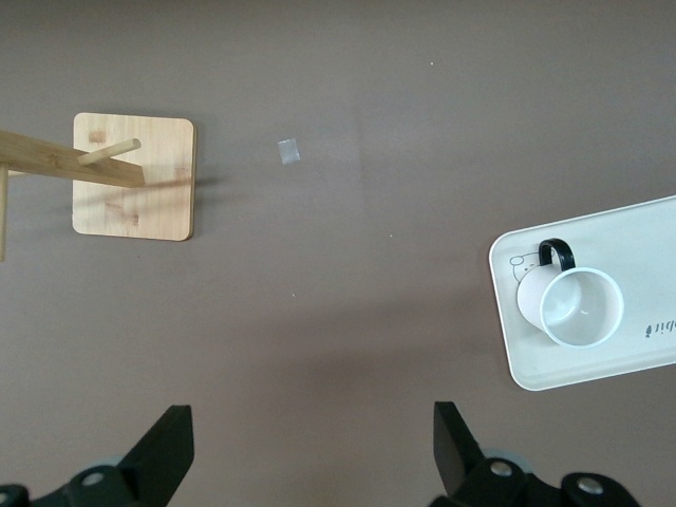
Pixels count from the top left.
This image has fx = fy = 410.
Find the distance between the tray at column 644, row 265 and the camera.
53.4 centimetres

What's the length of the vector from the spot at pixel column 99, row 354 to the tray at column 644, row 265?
75.1 centimetres

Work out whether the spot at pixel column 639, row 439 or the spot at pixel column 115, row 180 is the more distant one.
The spot at pixel column 639, row 439

